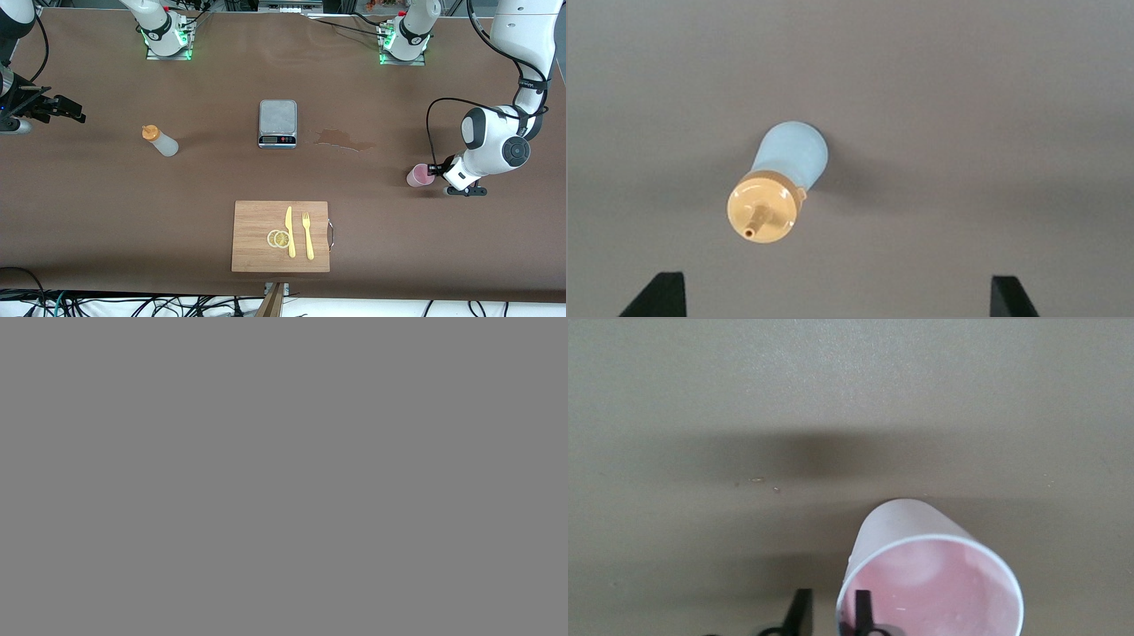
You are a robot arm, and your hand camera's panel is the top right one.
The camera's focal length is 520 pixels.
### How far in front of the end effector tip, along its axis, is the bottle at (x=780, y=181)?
Roughly 22.7 cm ahead of the tips.

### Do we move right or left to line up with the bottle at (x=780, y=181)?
I'm going with left.

